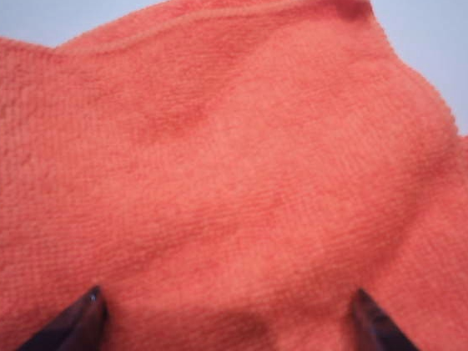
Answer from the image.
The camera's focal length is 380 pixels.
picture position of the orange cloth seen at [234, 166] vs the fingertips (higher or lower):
higher
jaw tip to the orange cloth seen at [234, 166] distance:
4 cm
